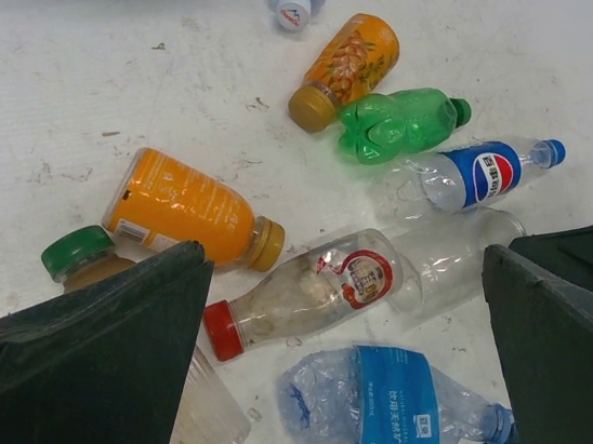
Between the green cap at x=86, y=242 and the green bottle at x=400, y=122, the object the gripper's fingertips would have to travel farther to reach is the green bottle.
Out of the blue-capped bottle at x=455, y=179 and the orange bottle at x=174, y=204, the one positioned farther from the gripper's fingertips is the blue-capped bottle.
